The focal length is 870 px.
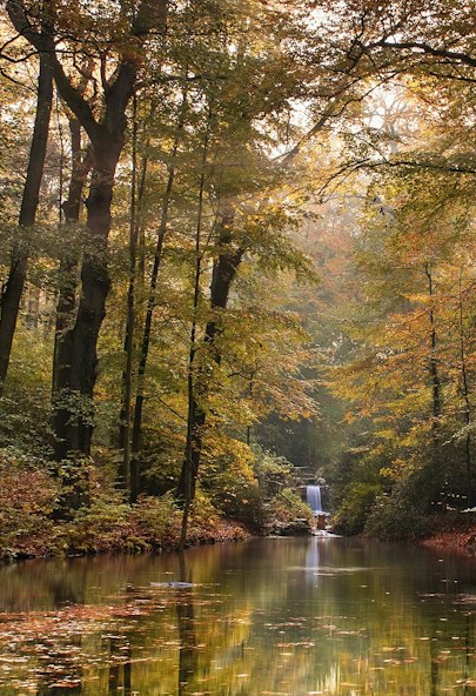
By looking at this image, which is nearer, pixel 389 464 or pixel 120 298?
pixel 120 298

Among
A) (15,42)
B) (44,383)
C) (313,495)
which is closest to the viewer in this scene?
(15,42)

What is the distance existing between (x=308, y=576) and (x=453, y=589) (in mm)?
3367

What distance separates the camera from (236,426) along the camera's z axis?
24.5 m

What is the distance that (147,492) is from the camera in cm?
2277

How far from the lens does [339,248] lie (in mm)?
42742

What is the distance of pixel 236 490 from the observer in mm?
27284

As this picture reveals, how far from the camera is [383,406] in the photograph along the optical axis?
92.5 ft

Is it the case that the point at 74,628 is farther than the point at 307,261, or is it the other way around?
the point at 307,261

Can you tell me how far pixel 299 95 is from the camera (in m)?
13.6

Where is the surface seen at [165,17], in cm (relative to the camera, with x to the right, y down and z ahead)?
(-132, -633, 1709)

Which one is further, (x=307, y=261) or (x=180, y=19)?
(x=307, y=261)

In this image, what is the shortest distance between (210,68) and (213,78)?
48 cm

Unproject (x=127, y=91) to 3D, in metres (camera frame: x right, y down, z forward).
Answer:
(-2.12, -5.10, 17.84)

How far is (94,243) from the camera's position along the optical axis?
1623 centimetres

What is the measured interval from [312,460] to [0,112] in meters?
28.1

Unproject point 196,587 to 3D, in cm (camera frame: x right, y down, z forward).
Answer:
(-54, 337, 1234)

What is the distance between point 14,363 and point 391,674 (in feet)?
60.8

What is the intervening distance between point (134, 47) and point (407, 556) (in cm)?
1219

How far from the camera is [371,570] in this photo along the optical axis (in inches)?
621

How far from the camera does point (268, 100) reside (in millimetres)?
13283

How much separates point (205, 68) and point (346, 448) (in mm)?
17896

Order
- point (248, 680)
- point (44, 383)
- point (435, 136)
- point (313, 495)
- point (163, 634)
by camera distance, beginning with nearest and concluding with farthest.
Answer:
point (248, 680)
point (163, 634)
point (435, 136)
point (44, 383)
point (313, 495)
